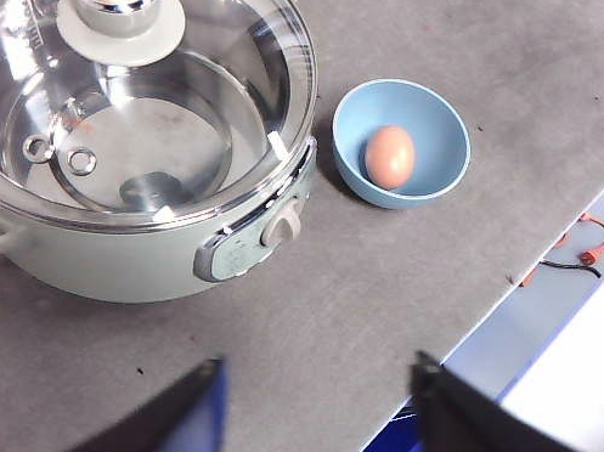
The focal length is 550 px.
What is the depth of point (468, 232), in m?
0.497
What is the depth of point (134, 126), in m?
0.449
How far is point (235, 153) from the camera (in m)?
0.459
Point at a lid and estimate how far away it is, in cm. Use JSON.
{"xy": [75, 140], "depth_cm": 43.5}
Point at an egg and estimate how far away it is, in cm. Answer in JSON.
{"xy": [389, 158], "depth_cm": 46.8}
